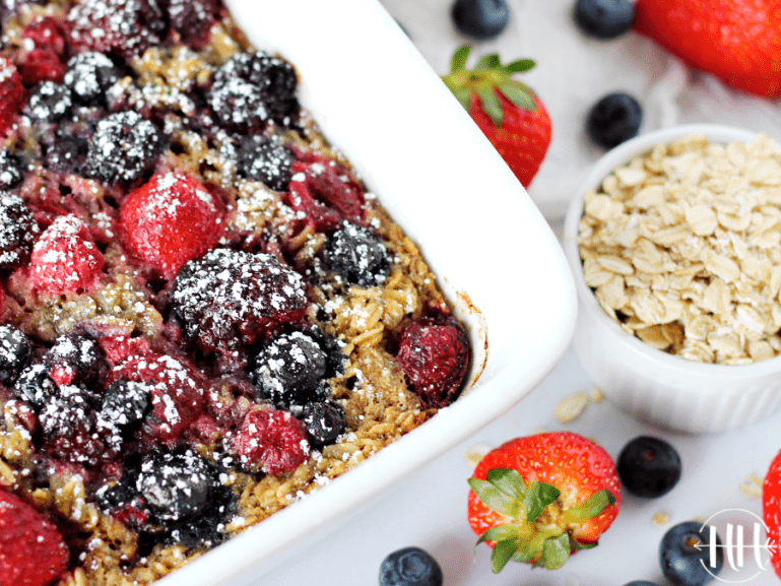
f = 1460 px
camera distance: the spot at (48, 40) less than the spot at (123, 466)? Write 1 for yes and 0 for no.
Answer: 0
The blueberry at (649, 466) or the spot at (101, 458): which one is nearer the camera?
Answer: The spot at (101, 458).
Say how far the strawberry at (543, 498) is from the blueberry at (649, 466).
Answer: 4.2 centimeters.
Need depth of the strawberry at (543, 498) from the camera.
Answer: 29.0 centimeters.
i need the depth for the spot at (319, 337)
Answer: 28.7 centimeters.
